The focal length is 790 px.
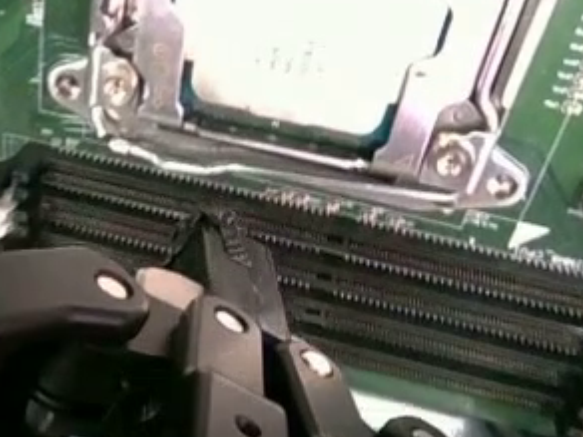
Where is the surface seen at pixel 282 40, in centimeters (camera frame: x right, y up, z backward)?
(-0.2, 3.3, -15.7)

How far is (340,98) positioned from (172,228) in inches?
2.03

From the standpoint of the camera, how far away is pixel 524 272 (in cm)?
18.3

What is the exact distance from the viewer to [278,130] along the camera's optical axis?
0.556 ft

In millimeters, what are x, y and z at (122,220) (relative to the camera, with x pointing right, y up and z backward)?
(-40, 0, -187)

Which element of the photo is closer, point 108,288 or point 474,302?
point 108,288

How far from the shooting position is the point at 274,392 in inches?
4.79

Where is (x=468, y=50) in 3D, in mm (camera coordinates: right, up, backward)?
(32, 30, -157)

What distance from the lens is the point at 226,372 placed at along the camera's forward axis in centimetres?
10.6

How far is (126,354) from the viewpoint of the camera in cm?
10.9

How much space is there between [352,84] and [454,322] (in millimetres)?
64

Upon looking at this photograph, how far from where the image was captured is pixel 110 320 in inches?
4.16

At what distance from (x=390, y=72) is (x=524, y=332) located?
0.070m

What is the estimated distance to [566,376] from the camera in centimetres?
19.1

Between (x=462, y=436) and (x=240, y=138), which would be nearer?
(x=240, y=138)

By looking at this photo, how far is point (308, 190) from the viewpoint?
0.179 m

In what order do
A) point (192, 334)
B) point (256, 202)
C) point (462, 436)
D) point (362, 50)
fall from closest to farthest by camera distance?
point (192, 334), point (362, 50), point (256, 202), point (462, 436)

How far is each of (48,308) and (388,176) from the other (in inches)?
3.64

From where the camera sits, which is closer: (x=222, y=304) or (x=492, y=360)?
(x=222, y=304)

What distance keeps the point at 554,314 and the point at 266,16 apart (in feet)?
0.301

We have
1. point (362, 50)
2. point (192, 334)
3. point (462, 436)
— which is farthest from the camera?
point (462, 436)

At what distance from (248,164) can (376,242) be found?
3.4 cm

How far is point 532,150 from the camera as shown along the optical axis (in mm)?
170
